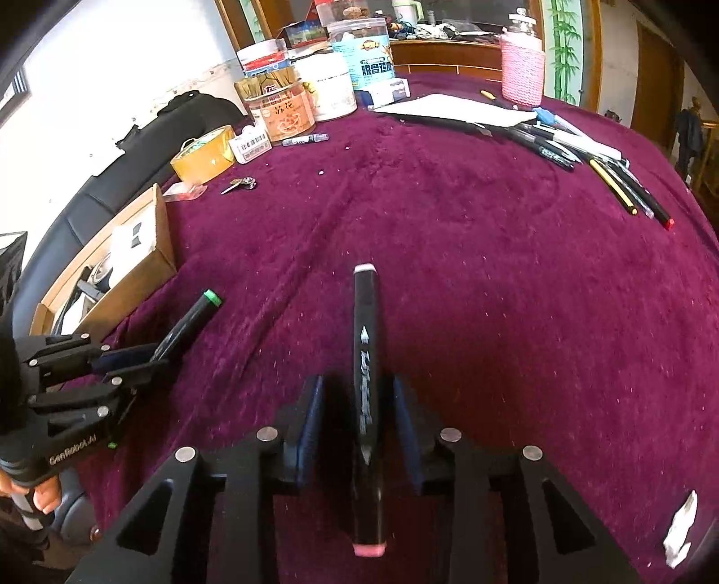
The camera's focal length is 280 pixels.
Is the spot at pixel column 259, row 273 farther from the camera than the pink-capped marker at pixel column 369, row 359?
Yep
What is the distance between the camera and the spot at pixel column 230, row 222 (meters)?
About 0.242m from the camera.
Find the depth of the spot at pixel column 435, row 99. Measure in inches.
Roughly 13.3in.
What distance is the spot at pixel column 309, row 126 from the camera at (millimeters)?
About 328mm.
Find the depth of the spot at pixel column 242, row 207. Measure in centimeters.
That's 25.2cm.
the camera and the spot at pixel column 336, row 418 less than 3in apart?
Nope
